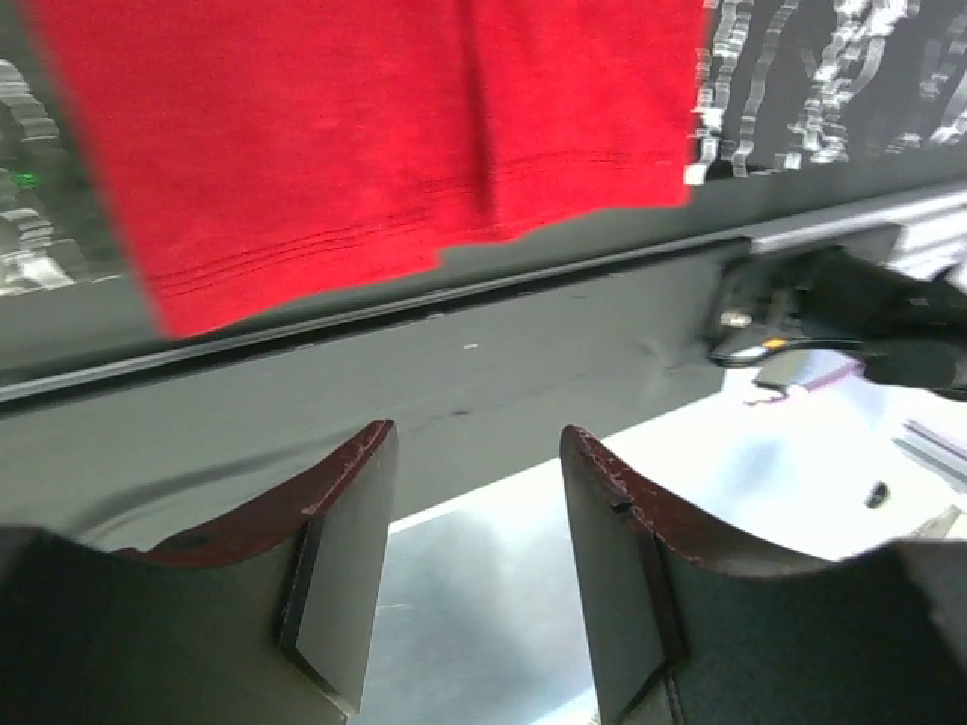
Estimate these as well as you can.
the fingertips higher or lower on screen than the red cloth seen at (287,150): lower
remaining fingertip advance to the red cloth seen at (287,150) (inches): 4.3
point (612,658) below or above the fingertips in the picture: below
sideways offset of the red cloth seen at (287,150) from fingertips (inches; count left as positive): +2.7
